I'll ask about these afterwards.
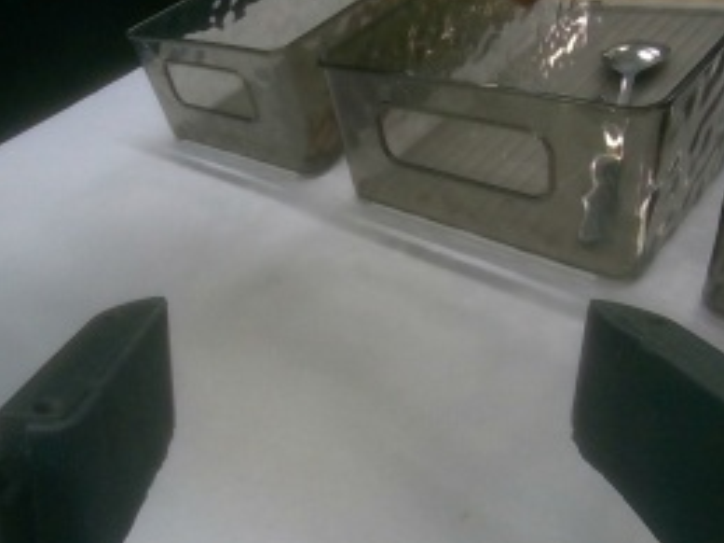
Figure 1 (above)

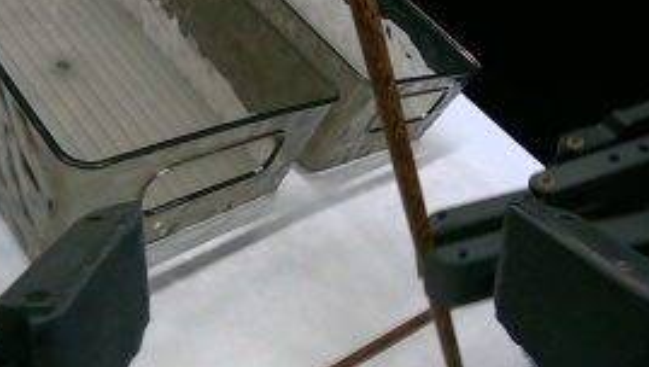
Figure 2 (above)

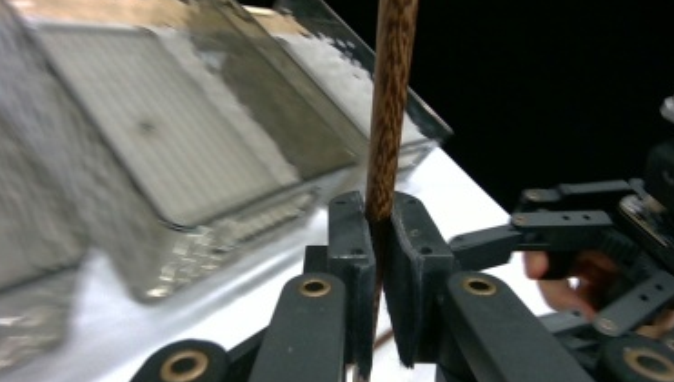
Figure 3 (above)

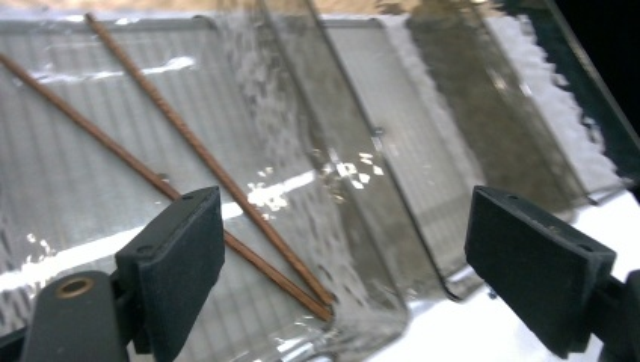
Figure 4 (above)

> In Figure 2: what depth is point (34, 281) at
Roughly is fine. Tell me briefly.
Somewhere near 7 centimeters.
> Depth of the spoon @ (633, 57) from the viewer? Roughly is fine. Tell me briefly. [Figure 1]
Somewhere near 37 centimeters.
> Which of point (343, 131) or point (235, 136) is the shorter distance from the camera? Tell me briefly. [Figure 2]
It looks like point (235, 136) is nearer.
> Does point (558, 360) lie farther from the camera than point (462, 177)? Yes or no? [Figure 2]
no
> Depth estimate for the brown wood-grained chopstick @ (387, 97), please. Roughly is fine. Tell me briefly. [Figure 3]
Somewhere near 8 centimeters.
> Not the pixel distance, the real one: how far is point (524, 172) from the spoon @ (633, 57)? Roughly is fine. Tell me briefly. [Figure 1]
Estimated: 12 centimeters.
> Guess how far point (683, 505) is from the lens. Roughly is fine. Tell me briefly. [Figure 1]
8 centimeters from the camera.
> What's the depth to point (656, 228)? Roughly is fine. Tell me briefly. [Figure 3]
I'd estimate 18 centimeters.
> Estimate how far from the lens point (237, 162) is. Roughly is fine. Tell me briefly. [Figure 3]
About 33 centimeters.
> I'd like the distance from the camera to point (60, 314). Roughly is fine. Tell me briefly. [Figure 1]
Roughly 31 centimeters.
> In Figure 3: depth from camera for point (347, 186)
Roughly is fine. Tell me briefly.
Close to 33 centimeters.
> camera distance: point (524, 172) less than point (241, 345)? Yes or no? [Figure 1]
no
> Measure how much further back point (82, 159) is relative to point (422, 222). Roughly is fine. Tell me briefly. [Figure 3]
Depth difference is 11 centimeters.
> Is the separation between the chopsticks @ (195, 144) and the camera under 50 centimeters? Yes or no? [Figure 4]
yes
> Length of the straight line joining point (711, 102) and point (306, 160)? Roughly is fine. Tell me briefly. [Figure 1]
I'd say 20 centimeters.
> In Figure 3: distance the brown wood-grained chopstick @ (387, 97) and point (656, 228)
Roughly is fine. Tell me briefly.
Just about 18 centimeters.
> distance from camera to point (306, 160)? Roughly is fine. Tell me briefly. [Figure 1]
Looks like 35 centimeters.
